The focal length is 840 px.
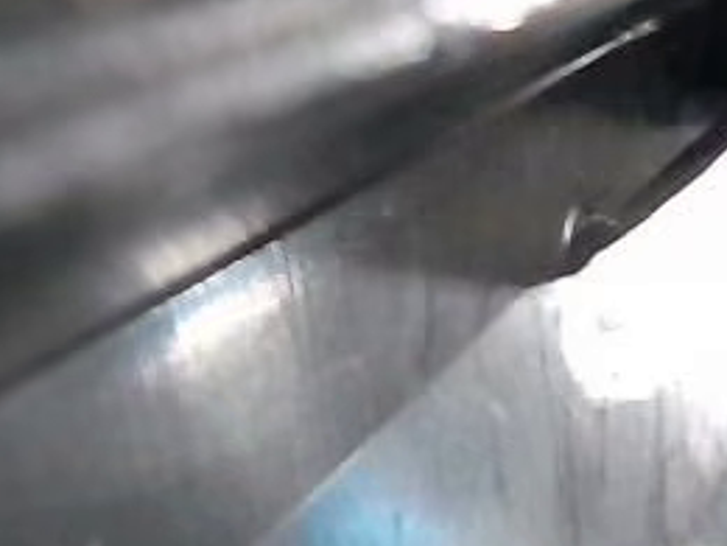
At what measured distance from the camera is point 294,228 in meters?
0.063

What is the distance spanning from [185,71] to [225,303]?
0.018m

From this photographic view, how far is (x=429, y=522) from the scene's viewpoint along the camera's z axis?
0.087 metres

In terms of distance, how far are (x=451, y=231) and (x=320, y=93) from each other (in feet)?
0.076

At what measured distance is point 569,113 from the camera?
7.5cm

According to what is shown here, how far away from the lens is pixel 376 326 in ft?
0.243

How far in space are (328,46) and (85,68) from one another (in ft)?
0.050

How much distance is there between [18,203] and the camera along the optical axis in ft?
0.158

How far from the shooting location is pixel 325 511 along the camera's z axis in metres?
0.079

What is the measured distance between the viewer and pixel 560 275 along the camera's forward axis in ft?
0.298

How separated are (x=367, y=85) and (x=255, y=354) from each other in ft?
0.073

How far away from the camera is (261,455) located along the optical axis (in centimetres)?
7.0

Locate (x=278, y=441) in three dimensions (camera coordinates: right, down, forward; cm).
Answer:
(-0.6, 1.3, 7.1)

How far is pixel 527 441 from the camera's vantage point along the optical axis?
0.093m

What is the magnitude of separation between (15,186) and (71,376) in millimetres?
15

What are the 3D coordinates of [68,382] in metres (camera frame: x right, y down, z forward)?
(-0.018, 0.007, 0.057)

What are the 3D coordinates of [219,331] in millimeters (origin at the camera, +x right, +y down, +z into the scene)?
(-10, 4, 63)

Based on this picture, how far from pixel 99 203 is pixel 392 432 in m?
0.040
